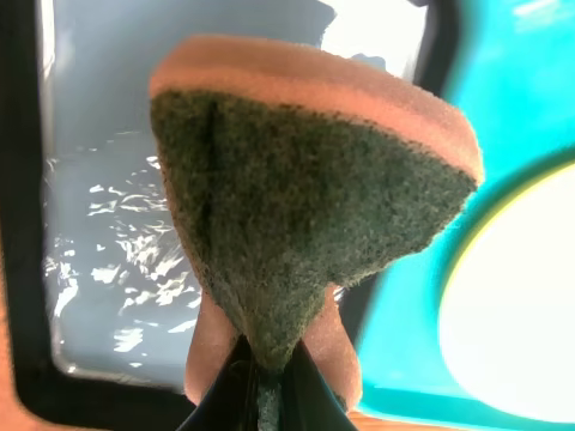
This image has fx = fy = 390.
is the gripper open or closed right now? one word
closed
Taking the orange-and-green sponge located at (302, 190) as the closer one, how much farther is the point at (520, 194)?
It's 13.2 centimeters farther away.
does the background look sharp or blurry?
pretty blurry
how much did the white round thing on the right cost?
can't tell from a photo
